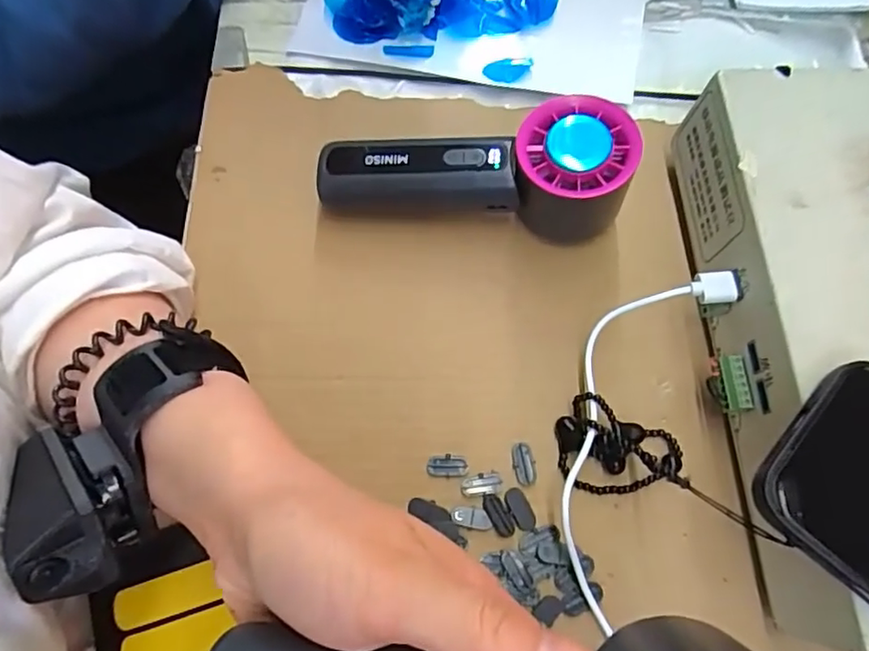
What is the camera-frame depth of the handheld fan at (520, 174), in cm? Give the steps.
Edge pixels: (328, 143), (630, 186)
True span across the view ≈ 15.4 cm
Apparent span = √((630 - 328)² + (186 - 143)²) = 305 px
Focal length ≈ 590 px
Depth = focal length · true span / apparent span = 590 · 15.4 / 305 = 29.8 cm
